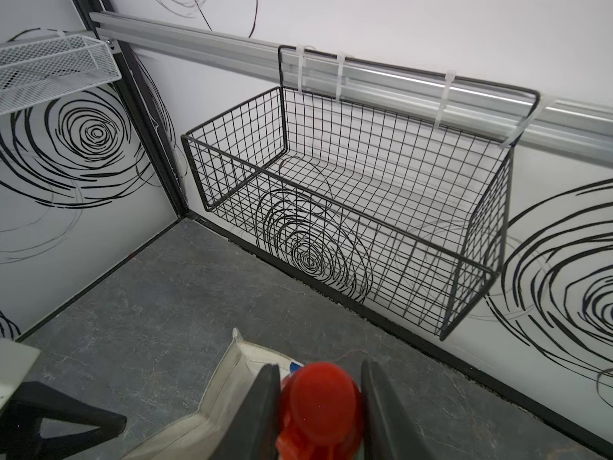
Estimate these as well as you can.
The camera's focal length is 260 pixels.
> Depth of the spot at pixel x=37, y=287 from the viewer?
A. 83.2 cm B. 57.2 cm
B.
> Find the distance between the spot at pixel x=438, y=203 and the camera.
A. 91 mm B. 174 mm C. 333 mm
C.
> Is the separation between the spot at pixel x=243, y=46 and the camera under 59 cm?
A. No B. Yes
B.
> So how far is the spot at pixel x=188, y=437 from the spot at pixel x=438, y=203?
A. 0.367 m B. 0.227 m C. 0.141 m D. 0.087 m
A.
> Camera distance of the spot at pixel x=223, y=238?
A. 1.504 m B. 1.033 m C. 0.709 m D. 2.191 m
C.
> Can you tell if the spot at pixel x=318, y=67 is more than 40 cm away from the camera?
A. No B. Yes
A.
